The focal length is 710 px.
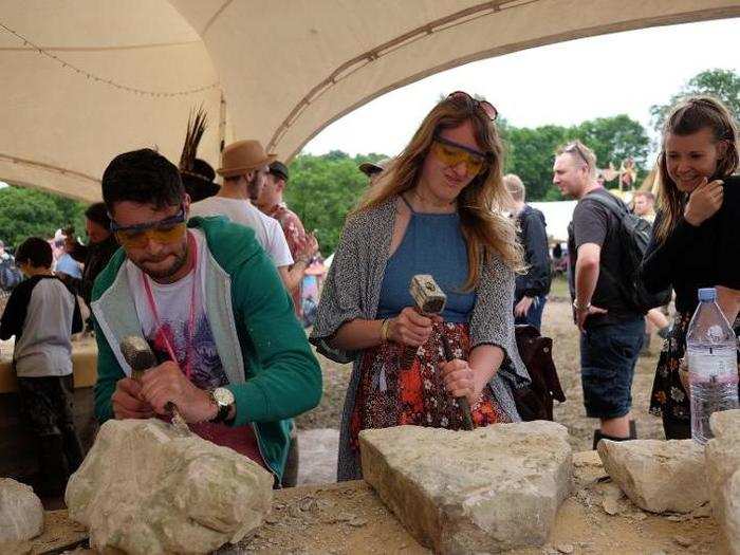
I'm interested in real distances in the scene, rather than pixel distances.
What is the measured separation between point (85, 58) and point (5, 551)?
6.76 metres

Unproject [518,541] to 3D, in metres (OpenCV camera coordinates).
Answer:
(0.27, 0.49, 1.30)

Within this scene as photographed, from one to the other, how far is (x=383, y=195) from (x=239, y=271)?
0.53 meters

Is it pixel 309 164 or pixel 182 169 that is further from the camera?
pixel 309 164

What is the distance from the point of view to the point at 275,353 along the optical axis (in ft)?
5.41

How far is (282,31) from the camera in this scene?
5.32 metres

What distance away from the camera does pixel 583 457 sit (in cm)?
181

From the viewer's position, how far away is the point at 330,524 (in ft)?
4.85

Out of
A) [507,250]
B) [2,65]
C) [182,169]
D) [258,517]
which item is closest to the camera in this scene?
[258,517]

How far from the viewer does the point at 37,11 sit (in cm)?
630

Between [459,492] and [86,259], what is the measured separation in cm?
374

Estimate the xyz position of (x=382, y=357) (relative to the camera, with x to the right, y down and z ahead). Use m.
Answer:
(0.03, 0.22, 1.92)

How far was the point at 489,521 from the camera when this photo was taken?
49.8 inches

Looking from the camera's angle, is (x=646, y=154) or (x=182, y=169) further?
(x=646, y=154)

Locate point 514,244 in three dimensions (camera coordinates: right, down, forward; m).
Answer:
(0.42, -0.10, 2.06)

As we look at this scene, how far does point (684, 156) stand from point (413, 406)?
41.3 inches

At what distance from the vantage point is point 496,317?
1.94 metres

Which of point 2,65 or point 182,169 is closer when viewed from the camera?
point 182,169

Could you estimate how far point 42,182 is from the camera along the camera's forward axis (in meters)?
8.53

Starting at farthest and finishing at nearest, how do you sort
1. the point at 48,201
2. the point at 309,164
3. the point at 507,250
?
1. the point at 309,164
2. the point at 48,201
3. the point at 507,250

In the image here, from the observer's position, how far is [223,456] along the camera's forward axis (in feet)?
4.25

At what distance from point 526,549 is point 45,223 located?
17.1 m

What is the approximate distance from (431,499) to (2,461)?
12.5 feet
